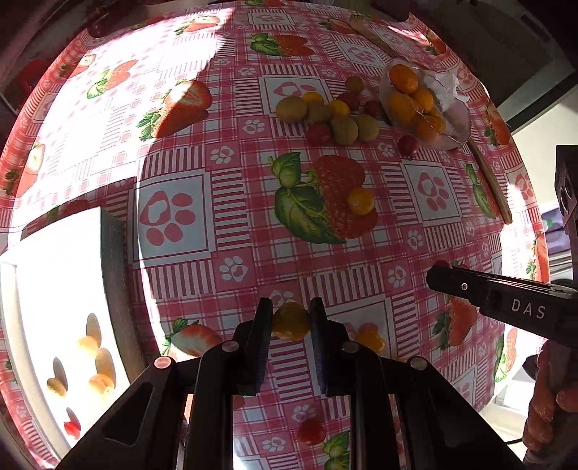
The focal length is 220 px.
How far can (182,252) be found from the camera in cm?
14.8

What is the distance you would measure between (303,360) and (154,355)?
0.112 metres

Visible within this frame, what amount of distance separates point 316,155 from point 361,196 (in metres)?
0.054

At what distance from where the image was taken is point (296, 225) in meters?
0.165

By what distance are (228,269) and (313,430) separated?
139 millimetres

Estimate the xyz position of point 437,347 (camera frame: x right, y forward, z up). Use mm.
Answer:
(141, 165, -97)

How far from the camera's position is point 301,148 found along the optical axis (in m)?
0.179

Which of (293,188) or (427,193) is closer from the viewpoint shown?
(293,188)

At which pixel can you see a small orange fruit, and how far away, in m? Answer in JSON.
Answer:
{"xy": [291, 322], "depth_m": 0.119}

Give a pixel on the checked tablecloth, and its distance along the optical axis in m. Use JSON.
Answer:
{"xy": [231, 203], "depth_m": 0.161}

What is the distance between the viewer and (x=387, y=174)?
7.43 inches

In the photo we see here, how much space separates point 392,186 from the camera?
0.187 metres

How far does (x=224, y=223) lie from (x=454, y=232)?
0.224 m

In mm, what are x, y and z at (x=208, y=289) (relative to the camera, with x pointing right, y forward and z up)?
(-58, 147, -30)

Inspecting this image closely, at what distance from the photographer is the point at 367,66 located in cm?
22.8

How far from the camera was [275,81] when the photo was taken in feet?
0.632

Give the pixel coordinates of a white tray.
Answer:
[43, 275]

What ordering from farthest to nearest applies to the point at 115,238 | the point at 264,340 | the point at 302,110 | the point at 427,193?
1. the point at 427,193
2. the point at 302,110
3. the point at 115,238
4. the point at 264,340

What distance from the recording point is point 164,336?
5.29 inches

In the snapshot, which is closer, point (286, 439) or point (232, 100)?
point (286, 439)
